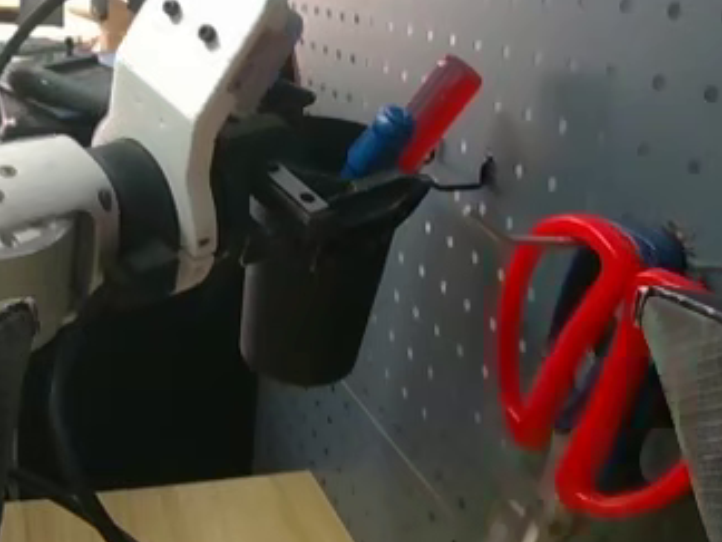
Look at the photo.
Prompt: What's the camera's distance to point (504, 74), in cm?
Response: 37.6

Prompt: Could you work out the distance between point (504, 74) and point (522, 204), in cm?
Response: 5.6

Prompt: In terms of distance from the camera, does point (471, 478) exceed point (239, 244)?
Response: Yes

